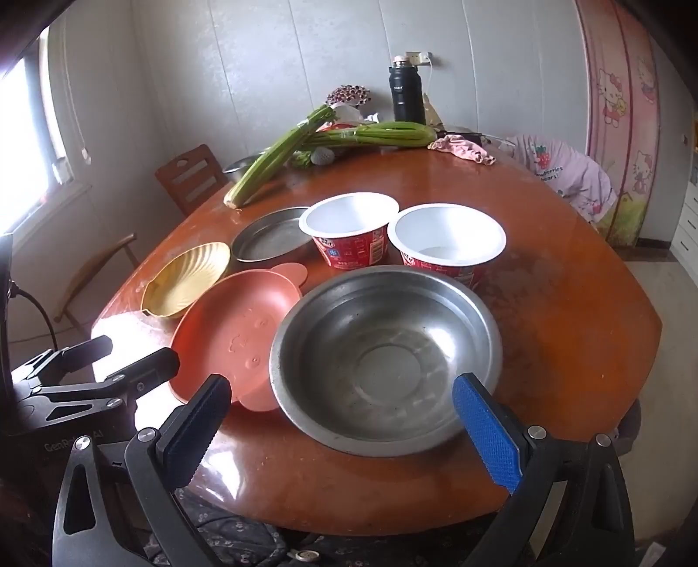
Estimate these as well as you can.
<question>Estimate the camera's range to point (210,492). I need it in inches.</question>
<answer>5.5</answer>
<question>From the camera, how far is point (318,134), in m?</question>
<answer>0.606</answer>
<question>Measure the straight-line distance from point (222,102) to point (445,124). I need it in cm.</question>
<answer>112.0</answer>
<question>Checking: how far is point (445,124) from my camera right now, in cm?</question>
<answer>103.0</answer>
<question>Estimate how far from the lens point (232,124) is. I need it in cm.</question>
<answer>109.0</answer>
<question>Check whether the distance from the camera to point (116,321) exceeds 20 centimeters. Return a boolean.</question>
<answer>True</answer>
